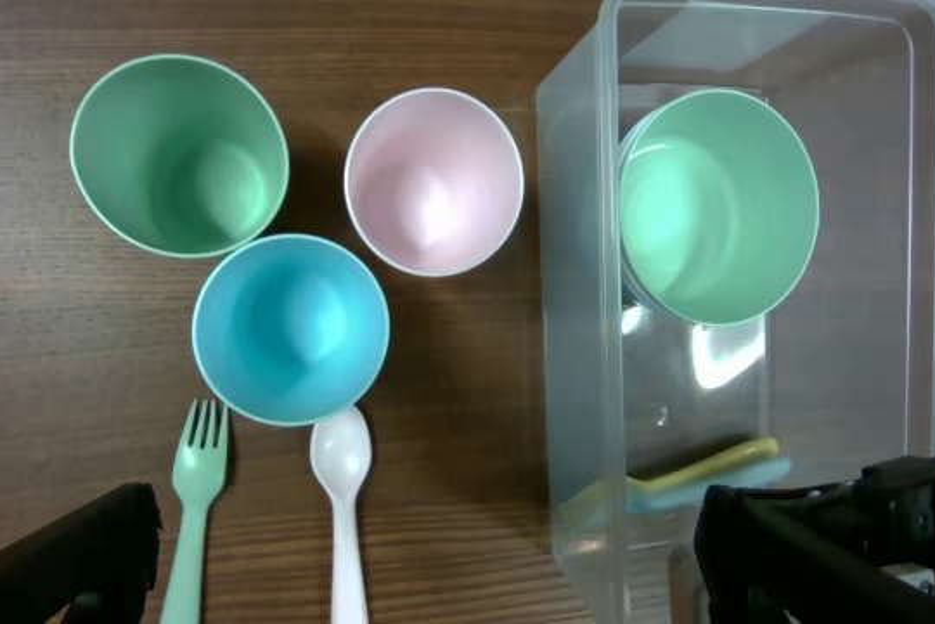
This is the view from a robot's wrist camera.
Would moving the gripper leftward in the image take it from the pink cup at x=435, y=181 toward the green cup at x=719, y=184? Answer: no
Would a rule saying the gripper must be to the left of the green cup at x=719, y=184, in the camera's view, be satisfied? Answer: yes
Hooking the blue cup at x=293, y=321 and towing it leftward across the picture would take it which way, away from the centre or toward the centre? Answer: away from the centre
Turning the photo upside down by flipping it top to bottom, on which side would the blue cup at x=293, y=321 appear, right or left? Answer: left
